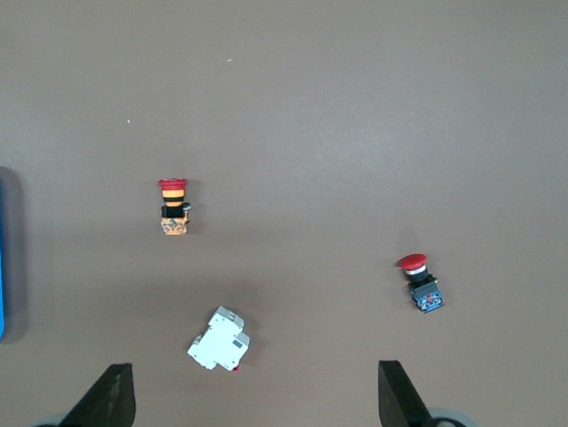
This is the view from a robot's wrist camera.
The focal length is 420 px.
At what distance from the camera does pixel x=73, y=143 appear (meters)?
It's about 0.594 meters away.
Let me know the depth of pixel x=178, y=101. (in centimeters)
It's roughly 58.8 centimeters from the lens.
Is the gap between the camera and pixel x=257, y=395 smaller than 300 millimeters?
no
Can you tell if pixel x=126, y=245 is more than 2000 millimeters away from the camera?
no
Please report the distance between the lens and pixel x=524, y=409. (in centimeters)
It's roughly 62.3 centimeters from the lens.
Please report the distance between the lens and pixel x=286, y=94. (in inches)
Looks like 23.1 inches.
